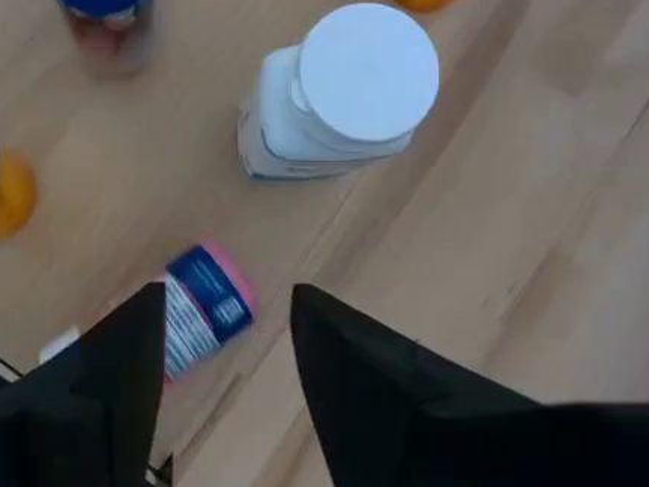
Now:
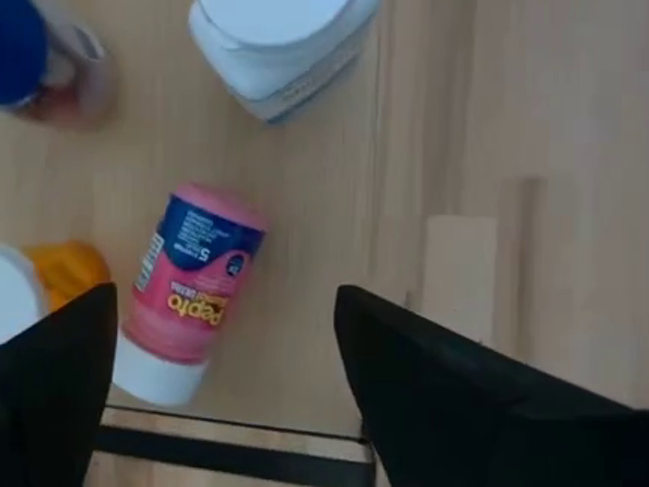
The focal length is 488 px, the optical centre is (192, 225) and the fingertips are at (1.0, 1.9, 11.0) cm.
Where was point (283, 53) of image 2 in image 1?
[327, 138]
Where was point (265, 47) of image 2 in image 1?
[322, 124]
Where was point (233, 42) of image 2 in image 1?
[303, 103]
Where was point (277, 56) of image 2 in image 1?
[321, 137]
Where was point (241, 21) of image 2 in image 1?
[324, 93]
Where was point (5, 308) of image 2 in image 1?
out of view
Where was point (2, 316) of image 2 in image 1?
out of view
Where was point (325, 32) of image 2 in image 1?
[364, 145]
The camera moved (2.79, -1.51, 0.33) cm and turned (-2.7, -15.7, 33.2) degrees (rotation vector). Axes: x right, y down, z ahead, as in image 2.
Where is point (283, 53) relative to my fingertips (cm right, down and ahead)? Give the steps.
Match in image 1: (327, 138)
Lens distortion: small
Without the rotation = (327, 138) rotated by (2.7, 15.7, -33.2) degrees = (392, -3)
Shift in x = 392 - 283 = 109 px
Pixels from centre = 392 - 192 = 200 px
Depth = (focal length * move right - pixels from centre * move ahead) / shift = (488 * 2.79 - 200 * 0.33) / 109 = (1361.52 - 66) / 109 = 1295.52 / 109 = 11.9 cm
Right of the camera = (x - centre x) * depth / focal length = (283 - 192) * 11.9 / 488 = 2.2 cm
Down from the camera = (y - centre y) * depth / focal length = (53 - 225) * 11.9 / 488 = -4.2 cm
Offset = (right, down, depth) - fingertips = (2.2, -4.2, 11.9) - (1.0, 1.9, 11.0) = (1.2, -6.1, 0.9) cm
Between the fingers? no
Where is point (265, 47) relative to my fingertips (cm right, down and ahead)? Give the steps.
Match in image 1: (322, 124)
Lens distortion: small
Without the rotation = (322, 124) rotated by (2.7, 15.7, -33.2) degrees = (378, -12)
Shift in x = 378 - 265 = 113 px
Pixels from centre = 378 - 192 = 186 px
Depth = (focal length * move right - pixels from centre * move ahead) / shift = (488 * 2.79 - 186 * 0.33) / 113 = (1361.52 - 61.38) / 113 = 1300.14 / 113 = 11.5 cm
Right of the camera = (x - centre x) * depth / focal length = (265 - 192) * 11.5 / 488 = 1.7 cm
Down from the camera = (y - centre y) * depth / focal length = (47 - 225) * 11.5 / 488 = -4.2 cm
Offset = (right, down, depth) - fingertips = (1.7, -4.2, 11.5) - (1.0, 1.9, 11.0) = (0.7, -6.1, 0.5) cm
Between the fingers? no
